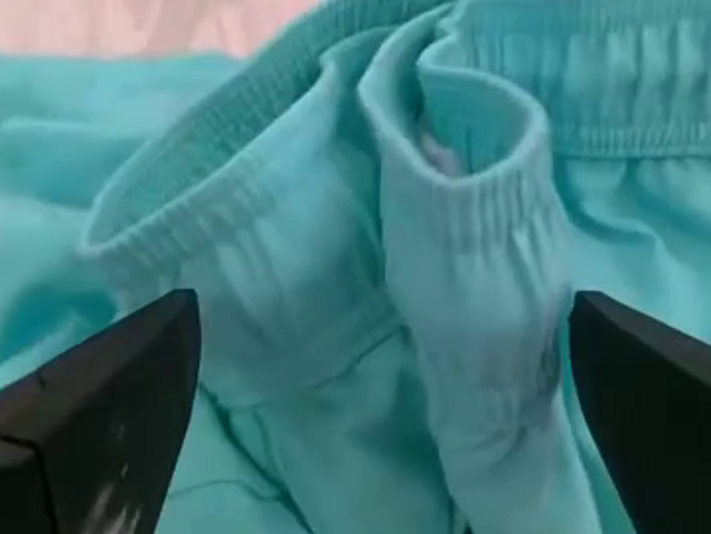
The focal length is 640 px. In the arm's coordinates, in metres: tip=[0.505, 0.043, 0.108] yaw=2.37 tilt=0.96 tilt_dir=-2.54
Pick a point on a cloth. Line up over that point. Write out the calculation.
Cloth: at (496, 182)
Going straight down, the gripper lands at: (261, 455)
Error right in the picture ≈ 0.012 m
Error up in the picture ≈ 0.015 m
Picture right, in the arm's axes = (cos(yaw), sin(yaw)) = (cos(2.37), sin(2.37)) = (-0.717, 0.697)
Picture up, in the arm's axes = (-sin(yaw), cos(yaw)) = (-0.697, -0.717)
Move = error right * picture right + error up * picture up = 0.012 * (-0.717, 0.697) + 0.015 * (-0.697, -0.717) = (-0.019, -0.002) m
Target = tip + move = (0.505, 0.043) + (-0.019, -0.002) = (0.486, 0.041) m
Length of the move = sqrt((-0.019)^2 + (-0.002)^2) = 0.019 m
Lined up already (within 0.02 m)? 0.019 < 0.02, so yes
